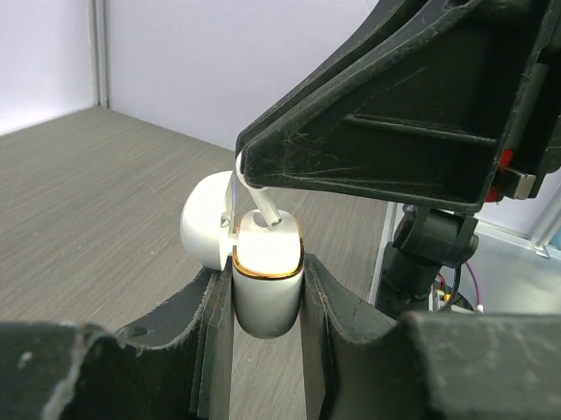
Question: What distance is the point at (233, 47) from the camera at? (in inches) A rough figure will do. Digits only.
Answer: 30

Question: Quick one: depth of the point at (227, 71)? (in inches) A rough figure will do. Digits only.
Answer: 31

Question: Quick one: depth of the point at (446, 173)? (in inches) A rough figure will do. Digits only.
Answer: 5

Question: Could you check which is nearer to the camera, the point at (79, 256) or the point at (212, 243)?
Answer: point at (212, 243)

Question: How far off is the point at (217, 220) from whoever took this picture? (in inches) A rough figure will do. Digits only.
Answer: 4

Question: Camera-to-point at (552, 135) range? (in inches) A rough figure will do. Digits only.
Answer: 5

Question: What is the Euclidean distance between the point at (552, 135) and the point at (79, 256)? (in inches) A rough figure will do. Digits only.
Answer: 20

